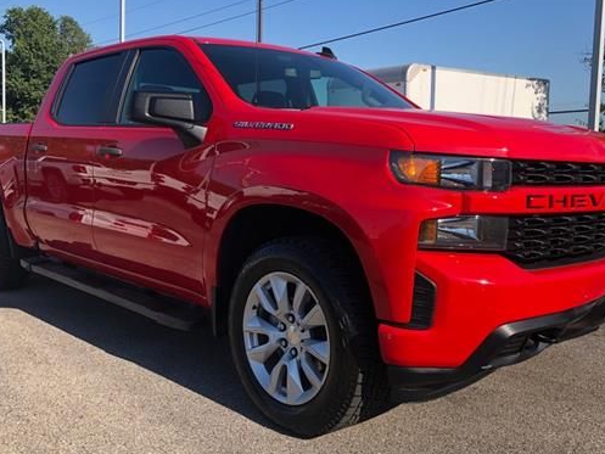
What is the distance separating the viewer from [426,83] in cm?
1243

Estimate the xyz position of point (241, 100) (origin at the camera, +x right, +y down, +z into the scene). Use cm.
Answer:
(-32, -67, 334)

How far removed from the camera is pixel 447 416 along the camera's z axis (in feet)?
10.3

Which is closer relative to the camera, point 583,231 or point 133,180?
point 583,231

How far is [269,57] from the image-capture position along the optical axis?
398 cm

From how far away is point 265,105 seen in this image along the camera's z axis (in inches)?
136

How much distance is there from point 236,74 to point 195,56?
0.27 m

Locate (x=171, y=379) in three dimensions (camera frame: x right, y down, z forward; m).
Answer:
(-0.75, 0.86, 3.65)

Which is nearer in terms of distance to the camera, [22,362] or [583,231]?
[583,231]

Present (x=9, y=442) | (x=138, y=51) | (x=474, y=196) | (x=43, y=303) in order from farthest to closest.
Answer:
(x=43, y=303) > (x=138, y=51) > (x=9, y=442) > (x=474, y=196)

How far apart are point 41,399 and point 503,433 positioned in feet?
7.62

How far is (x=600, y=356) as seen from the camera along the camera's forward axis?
4061 millimetres

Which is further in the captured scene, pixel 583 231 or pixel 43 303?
pixel 43 303

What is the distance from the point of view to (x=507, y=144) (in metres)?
2.52

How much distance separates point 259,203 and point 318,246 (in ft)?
1.18

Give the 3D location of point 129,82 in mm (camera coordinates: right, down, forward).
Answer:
(-1124, -943, 4124)

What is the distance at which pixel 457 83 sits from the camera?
13.1 metres

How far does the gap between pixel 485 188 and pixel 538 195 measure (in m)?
0.27

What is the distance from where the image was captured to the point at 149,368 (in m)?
3.82

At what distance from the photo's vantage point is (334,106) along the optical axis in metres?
3.57

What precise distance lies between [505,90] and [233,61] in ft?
39.1

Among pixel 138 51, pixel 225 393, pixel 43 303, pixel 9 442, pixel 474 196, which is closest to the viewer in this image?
pixel 474 196

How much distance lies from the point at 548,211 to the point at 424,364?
81 cm
